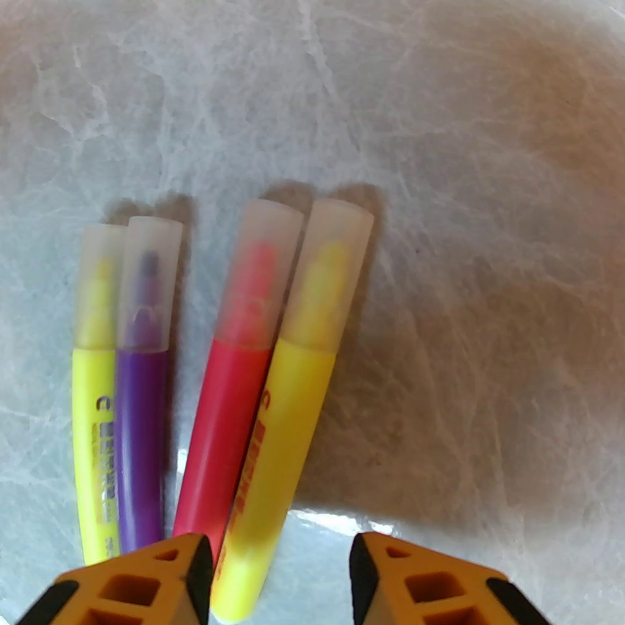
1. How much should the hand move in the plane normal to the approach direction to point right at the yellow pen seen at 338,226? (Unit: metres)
In the gripper frame, pointing the fingers straight at the yellow pen seen at 338,226 calls for a shift of 0.015 m to the right and 0.064 m up.
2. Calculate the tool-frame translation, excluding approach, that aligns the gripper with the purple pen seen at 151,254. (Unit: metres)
The in-plane displacement from the gripper axis to the purple pen seen at 151,254 amounts to 0.033 m to the left and 0.056 m up.
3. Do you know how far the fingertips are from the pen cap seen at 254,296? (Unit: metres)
Measured from the fingertips, the pen cap seen at 254,296 is 0.060 m away.
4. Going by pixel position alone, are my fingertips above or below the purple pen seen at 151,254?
The fingertips appear below the purple pen seen at 151,254 in the image.
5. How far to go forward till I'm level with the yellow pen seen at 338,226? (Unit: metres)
The fingertips would come level with the yellow pen seen at 338,226 after a forward move of 0.043 m.
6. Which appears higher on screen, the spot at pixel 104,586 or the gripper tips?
In the 2D image, the gripper tips appear higher than the spot at pixel 104,586.
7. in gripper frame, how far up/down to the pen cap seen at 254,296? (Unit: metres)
For the arm to point straight at the pen cap seen at 254,296, its up/down shift in the gripper frame is 0.047 m up.
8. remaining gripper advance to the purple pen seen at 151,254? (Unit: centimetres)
To be level with the purple pen seen at 151,254, the gripper must still advance 4.5 cm.
